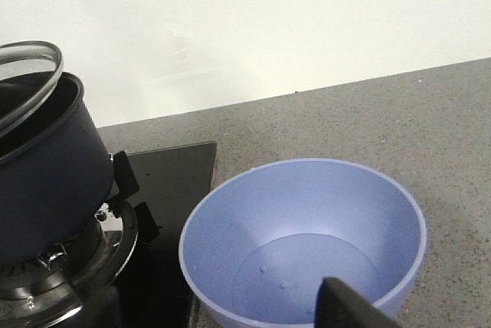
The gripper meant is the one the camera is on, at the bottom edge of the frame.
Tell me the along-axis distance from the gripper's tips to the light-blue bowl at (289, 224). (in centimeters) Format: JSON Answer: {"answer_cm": 20.5}
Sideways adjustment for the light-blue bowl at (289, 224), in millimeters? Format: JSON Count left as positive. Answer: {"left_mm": -58}
